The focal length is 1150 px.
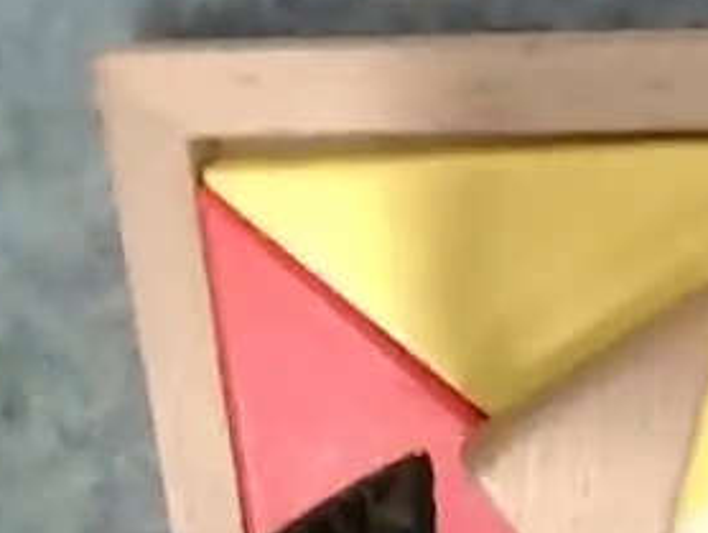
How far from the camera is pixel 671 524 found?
0.12m

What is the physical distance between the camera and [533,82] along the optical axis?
0.397 ft

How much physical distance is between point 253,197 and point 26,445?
0.05 meters

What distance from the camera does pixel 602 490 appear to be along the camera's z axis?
0.399 ft

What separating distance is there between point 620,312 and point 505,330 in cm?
1.3

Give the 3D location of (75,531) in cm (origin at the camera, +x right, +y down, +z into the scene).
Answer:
(-3.8, 3.6, 16.3)

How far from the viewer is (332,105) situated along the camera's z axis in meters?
0.13

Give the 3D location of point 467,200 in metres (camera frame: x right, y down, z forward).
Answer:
(0.012, -0.007, 0.126)

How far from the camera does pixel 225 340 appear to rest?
0.451 feet

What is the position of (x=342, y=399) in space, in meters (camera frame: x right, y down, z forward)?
(-0.001, 0.016, 0.136)

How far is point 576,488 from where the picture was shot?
0.399 feet

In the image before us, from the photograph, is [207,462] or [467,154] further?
[207,462]

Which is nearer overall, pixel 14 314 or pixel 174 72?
pixel 174 72

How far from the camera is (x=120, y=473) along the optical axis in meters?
0.16

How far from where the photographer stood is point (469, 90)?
12.3 cm

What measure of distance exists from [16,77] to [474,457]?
0.07 m

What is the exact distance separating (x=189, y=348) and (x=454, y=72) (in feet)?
0.15

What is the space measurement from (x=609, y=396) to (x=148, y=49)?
0.204 ft

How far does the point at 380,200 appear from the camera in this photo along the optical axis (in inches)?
5.02
